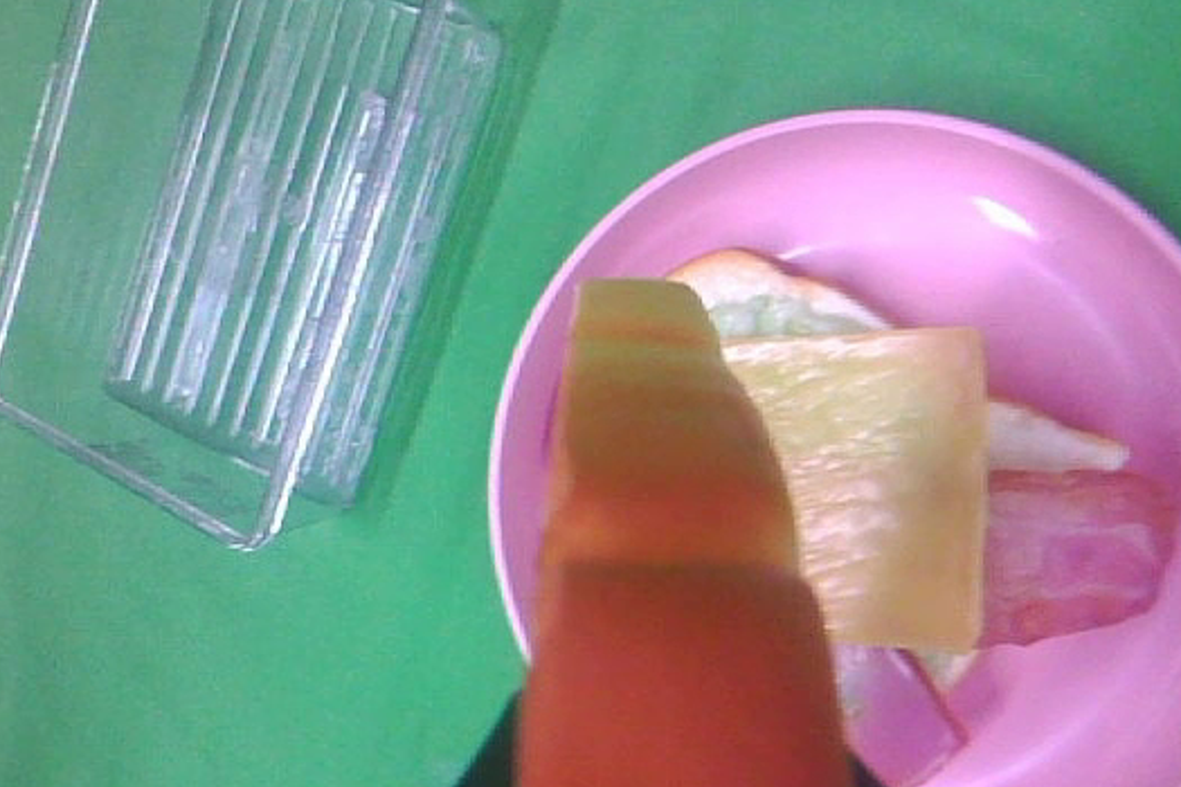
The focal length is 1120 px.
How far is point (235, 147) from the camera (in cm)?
39.7
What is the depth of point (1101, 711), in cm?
29.2
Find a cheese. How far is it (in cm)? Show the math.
Pixel: (871, 414)
Edge pixels: (854, 336), (854, 641)
Apparent size = 641 − 336 = 305 px
Physical size ≈ 8.0 cm
Depth = focal length × physical size ÷ apparent size = 1120 × 8.0 ÷ 305 = 29.4 cm
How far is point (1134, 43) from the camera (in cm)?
29.6
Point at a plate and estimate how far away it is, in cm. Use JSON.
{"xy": [948, 219], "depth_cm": 30.6}
